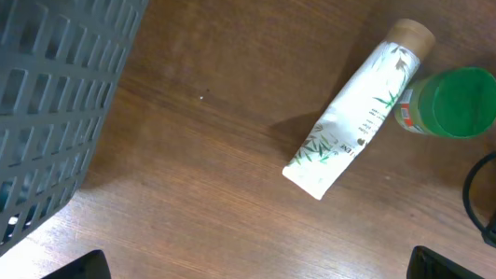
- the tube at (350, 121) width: 0.057 m
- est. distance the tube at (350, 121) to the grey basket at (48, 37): 0.276 m
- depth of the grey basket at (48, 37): 0.176 m
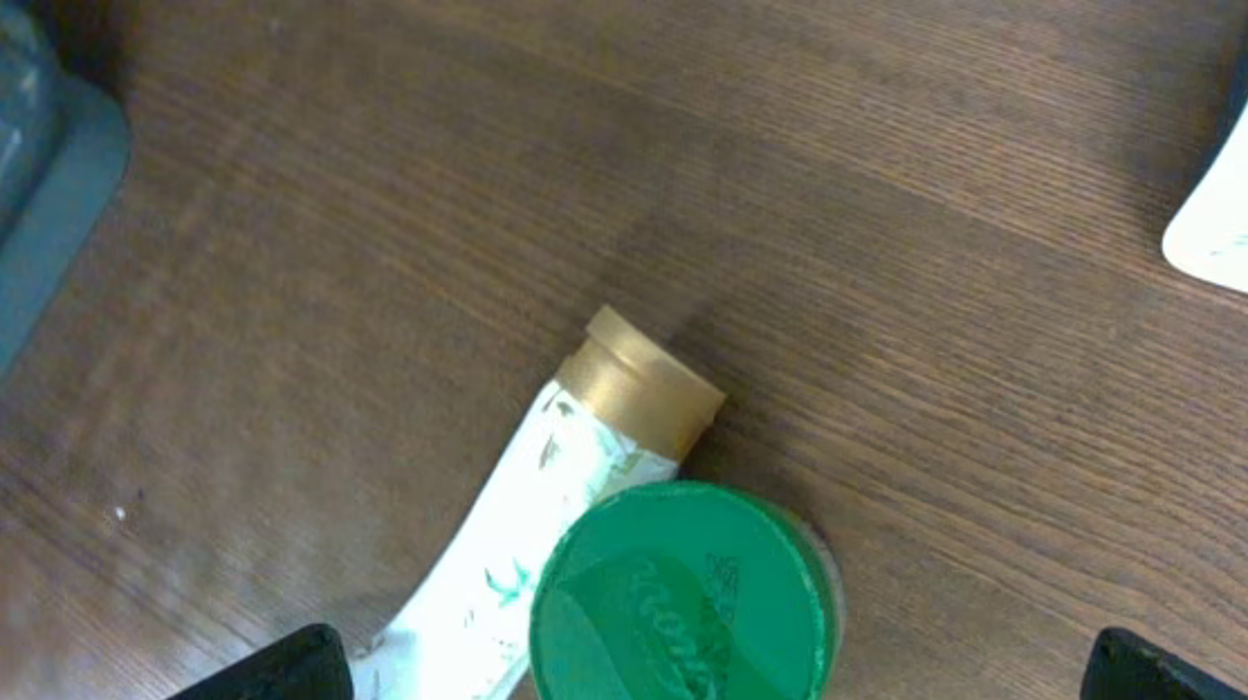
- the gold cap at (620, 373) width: 0.025 m
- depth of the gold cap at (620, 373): 0.205 m
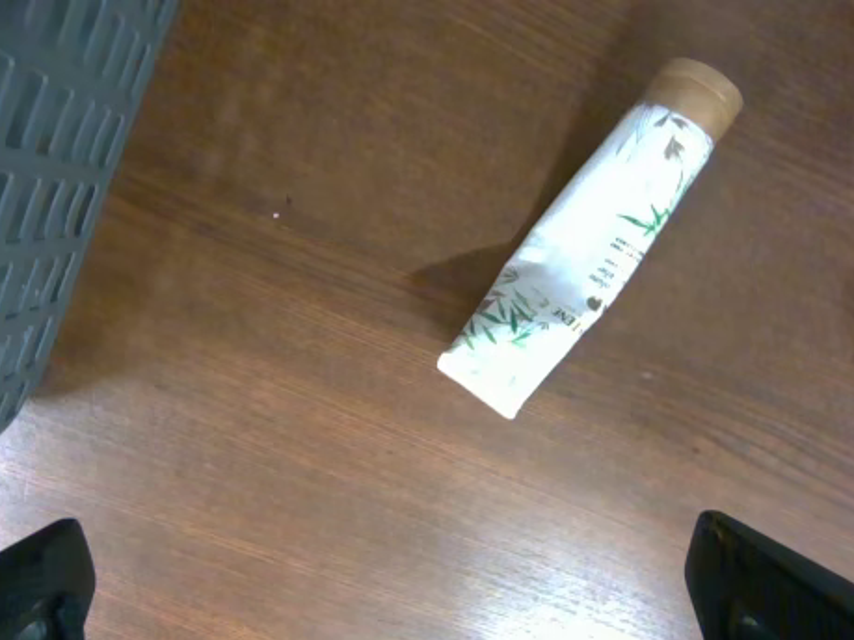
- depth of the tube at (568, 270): 0.336 m
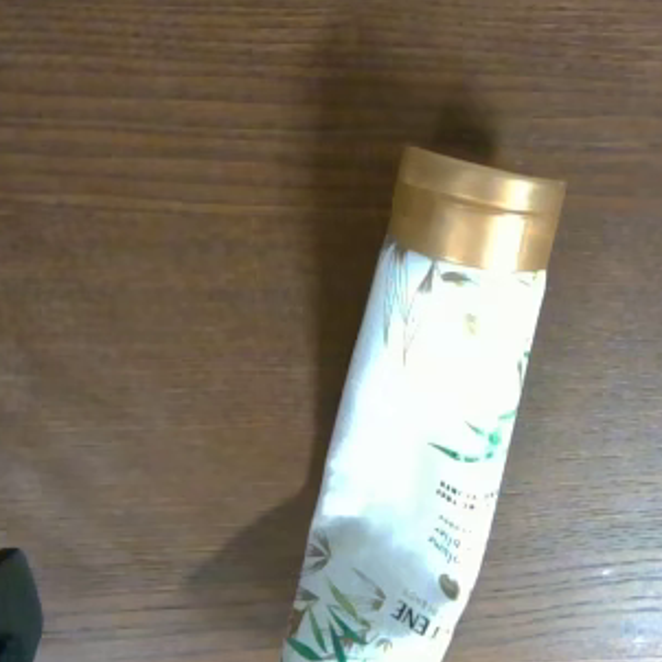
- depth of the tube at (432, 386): 0.204 m
